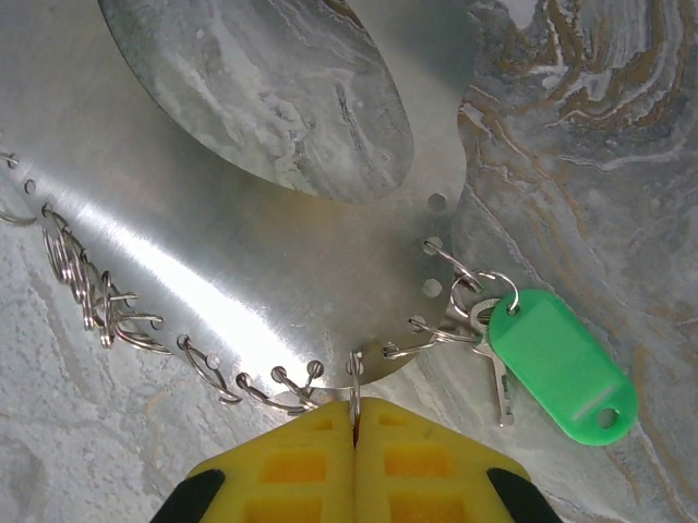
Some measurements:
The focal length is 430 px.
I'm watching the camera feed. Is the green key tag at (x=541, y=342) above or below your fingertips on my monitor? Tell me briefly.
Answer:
In the 2D image, the green key tag at (x=541, y=342) is above the fingertips.
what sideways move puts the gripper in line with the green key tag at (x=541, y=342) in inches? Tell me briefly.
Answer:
Something like 2.0 inches to the right.
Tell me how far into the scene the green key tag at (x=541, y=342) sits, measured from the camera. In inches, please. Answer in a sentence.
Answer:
Its depth is about 4.4 inches.
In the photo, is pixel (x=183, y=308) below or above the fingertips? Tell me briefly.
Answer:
Pixel (x=183, y=308) appears above the fingertips in the photo.
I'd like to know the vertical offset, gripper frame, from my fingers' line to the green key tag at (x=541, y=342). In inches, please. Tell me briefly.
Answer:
Should be 0.2 inches up.
